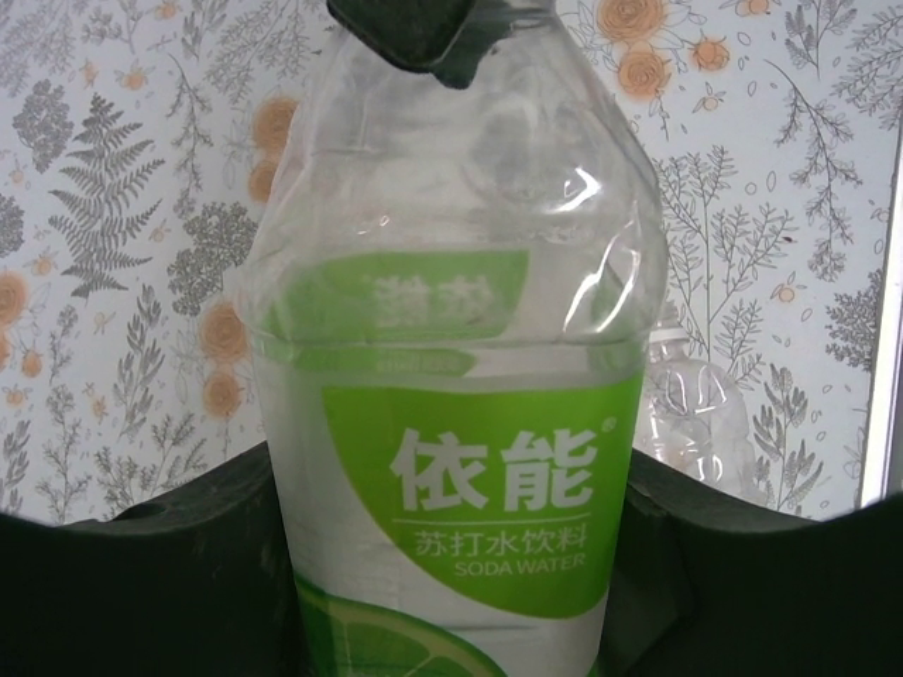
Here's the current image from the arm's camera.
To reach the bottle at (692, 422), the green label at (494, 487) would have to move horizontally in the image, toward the right.
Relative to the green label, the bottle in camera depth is farther.
